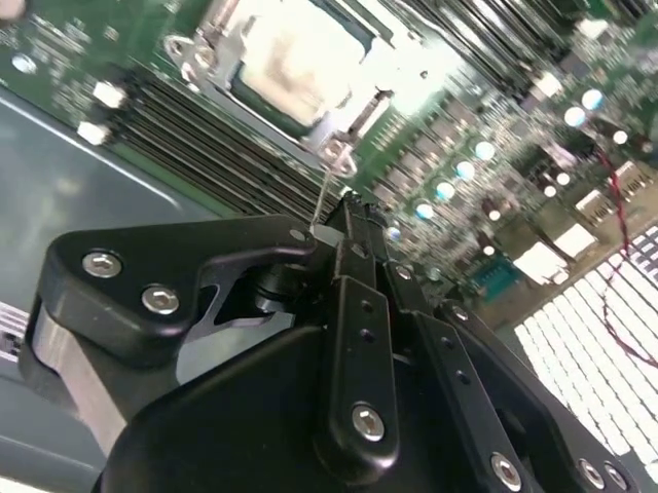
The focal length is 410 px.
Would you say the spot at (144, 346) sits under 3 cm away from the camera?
No

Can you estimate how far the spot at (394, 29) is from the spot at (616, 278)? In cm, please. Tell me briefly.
As the crow flies, the spot at (616, 278) to the spot at (394, 29) is 14.8 cm.

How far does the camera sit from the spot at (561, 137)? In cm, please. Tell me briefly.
In camera coordinates, the spot at (561, 137) has a depth of 19.5 cm.

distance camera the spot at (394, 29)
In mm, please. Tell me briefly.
The spot at (394, 29) sits 170 mm from the camera.

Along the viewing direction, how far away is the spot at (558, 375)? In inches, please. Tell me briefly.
From the viewpoint of this photo, the spot at (558, 375) is 7.2 in away.

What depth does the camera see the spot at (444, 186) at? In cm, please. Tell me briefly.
The spot at (444, 186) appears at a camera distance of 20.2 cm.

